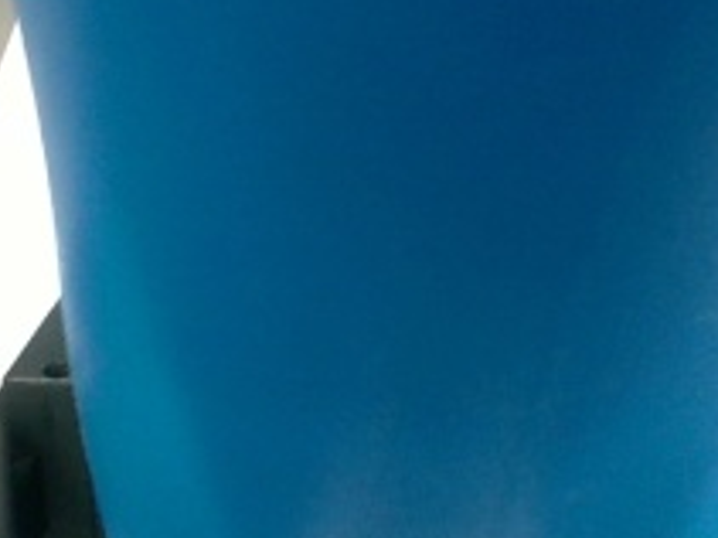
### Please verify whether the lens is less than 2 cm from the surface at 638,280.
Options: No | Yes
No

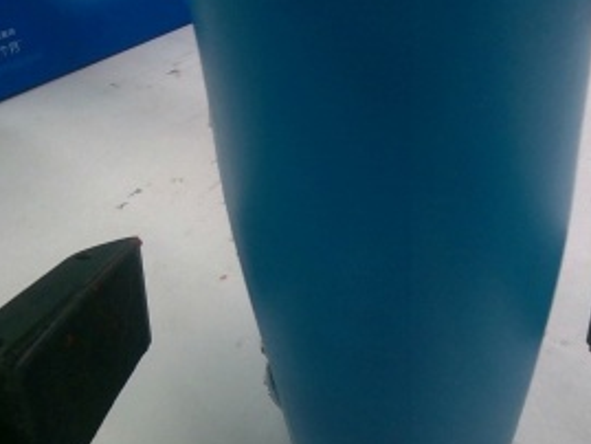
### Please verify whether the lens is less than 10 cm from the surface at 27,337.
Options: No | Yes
Yes

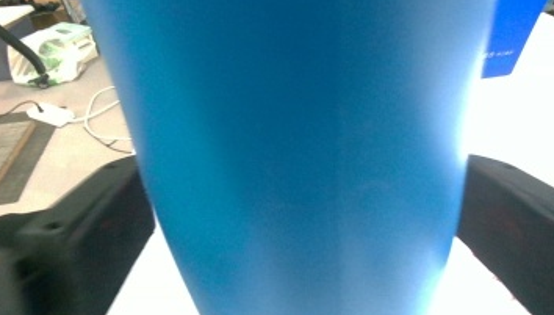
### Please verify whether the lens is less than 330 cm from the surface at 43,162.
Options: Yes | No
Yes

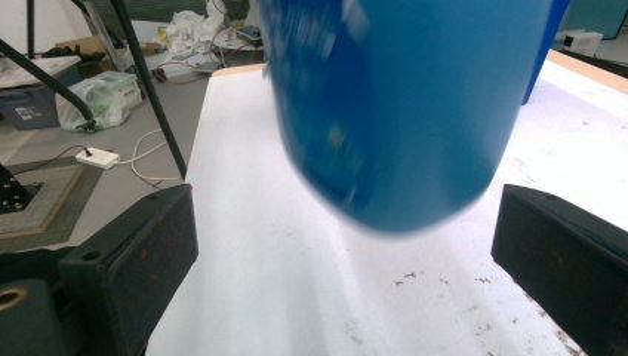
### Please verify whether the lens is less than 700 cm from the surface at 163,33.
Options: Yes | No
Yes

